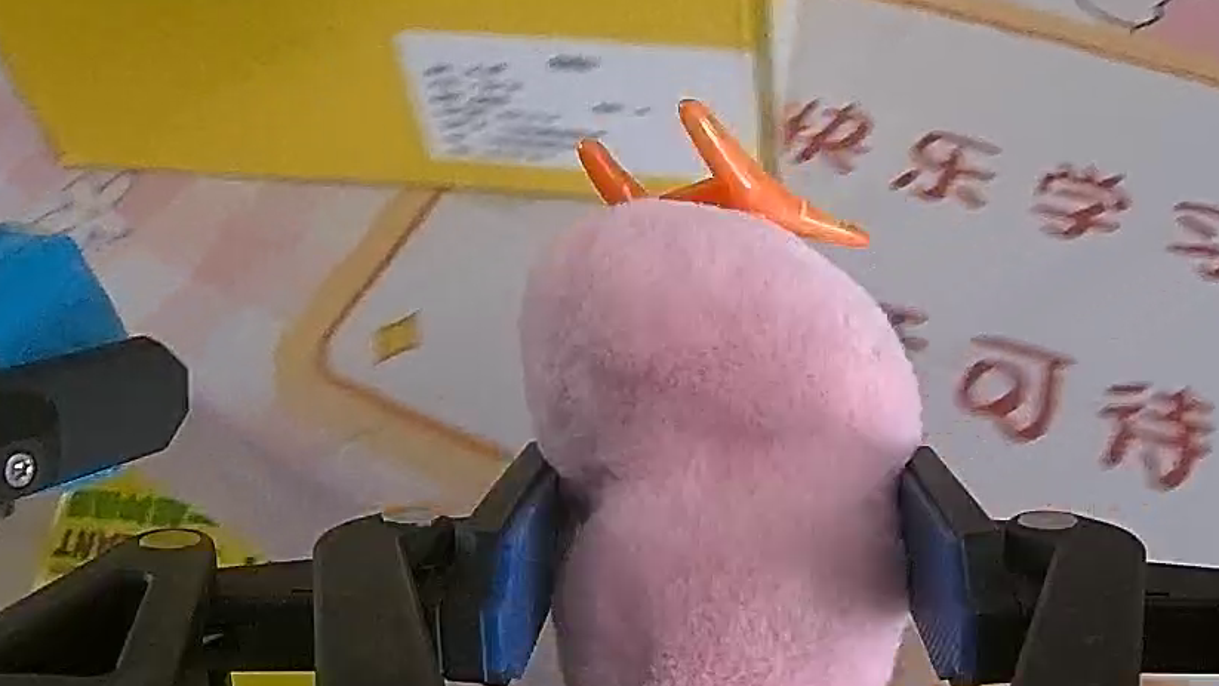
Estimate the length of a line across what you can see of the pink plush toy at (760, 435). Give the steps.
Physical span ~ 4.3 cm
Edges: (550, 461), (920, 416)
Apparent span = sqrt((920 - 550)**2 + (461 - 416)**2) = 373 px
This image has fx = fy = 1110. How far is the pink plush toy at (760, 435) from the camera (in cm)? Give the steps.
Depth = focal length * physical span / apparent span = 1110 * 4.3 / 373 = 12.8 cm
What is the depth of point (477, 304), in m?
0.278
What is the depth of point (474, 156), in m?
0.292
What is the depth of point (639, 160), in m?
0.284
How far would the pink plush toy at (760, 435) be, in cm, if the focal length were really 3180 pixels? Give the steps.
Depth = focal length * physical span / apparent span = 3180 * 4.3 / 373 = 36.7 cm
